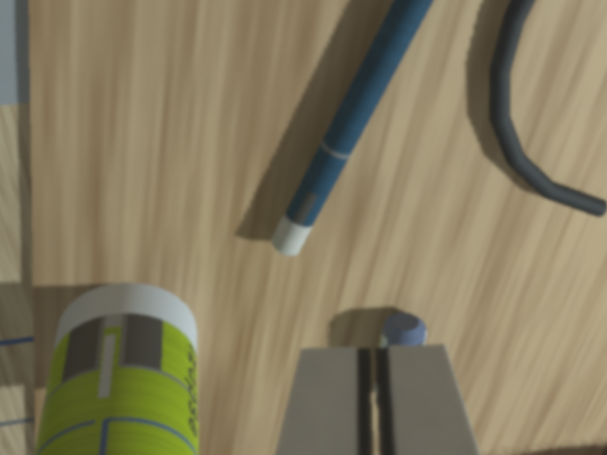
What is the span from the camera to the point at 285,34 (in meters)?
0.228

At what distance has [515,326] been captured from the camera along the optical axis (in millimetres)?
315

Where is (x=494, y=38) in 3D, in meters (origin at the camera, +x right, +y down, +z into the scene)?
(0.059, -0.058, 0.236)

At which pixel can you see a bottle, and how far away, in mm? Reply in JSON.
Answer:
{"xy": [115, 452], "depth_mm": 222}

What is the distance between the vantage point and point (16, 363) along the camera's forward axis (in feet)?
0.971

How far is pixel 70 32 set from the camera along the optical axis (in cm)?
22.0

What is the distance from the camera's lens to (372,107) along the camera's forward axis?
9.24 inches

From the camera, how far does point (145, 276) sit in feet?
0.904

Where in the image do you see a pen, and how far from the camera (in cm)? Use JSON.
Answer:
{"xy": [378, 67], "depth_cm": 22.7}

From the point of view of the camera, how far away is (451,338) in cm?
31.4

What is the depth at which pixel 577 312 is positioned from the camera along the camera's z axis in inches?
12.38

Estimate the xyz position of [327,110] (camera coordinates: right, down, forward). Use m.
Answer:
(0.008, -0.037, 0.245)
